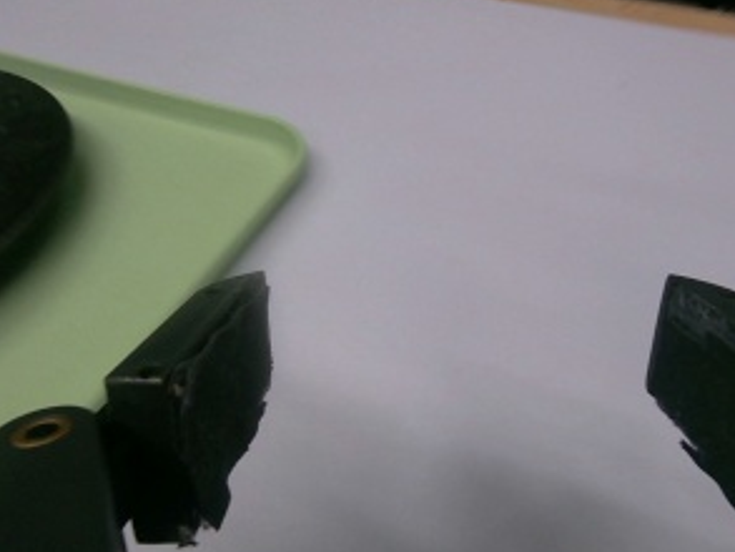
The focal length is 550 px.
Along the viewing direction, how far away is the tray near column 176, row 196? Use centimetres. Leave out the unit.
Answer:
26.0
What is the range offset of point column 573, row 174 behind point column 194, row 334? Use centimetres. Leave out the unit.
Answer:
19.7
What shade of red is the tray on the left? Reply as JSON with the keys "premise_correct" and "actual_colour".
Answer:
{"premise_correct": false, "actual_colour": "light green"}
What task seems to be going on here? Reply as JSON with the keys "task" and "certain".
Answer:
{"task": "possibly picking up or placing something on a tabletop, with the gripper open and empty", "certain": false}
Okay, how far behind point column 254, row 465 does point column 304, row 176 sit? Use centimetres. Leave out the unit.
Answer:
9.9
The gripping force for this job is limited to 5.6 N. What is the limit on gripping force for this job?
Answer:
The gripping force is limited to 5.6 N.
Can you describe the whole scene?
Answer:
Two dark, worn gripper jaws are held apart over a pale, plain surface. On the left is part of a light green tray with a raised rim and a rounded corner, and a dark, rounded object is partly visible at the left edge. A strip of tan edging shows at the top right.
